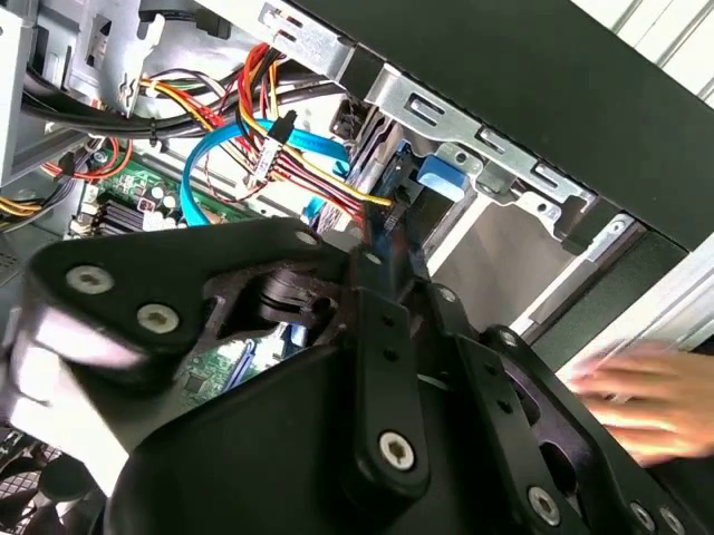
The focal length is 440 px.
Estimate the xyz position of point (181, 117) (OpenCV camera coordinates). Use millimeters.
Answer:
(-100, -84, 251)

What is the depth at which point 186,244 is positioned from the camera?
8.8 cm

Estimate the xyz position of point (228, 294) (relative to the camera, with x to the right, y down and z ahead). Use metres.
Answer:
(-0.027, 0.006, 0.093)

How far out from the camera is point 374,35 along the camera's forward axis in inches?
4.65

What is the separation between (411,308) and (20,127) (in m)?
0.210

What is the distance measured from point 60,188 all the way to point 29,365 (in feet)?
0.926

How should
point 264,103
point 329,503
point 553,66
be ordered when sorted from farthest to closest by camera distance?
1. point 264,103
2. point 553,66
3. point 329,503

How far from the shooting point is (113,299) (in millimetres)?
68

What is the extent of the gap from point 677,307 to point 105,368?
0.442 metres

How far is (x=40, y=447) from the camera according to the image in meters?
0.352

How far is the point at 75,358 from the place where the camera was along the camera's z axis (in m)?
0.067

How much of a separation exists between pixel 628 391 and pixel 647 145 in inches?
12.65

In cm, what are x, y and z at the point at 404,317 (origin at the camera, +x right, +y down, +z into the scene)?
(1.1, 1.1, 9.7)

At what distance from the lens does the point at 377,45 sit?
0.120 metres

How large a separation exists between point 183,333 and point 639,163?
13.8 centimetres

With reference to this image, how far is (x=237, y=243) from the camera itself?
0.096 m

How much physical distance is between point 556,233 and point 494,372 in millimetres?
88

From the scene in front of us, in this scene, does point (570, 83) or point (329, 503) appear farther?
point (570, 83)

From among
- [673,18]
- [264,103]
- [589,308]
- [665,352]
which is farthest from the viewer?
[665,352]

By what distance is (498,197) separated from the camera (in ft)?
0.530

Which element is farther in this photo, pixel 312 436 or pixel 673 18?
pixel 673 18

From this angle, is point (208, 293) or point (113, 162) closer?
point (208, 293)

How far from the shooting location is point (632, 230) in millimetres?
150
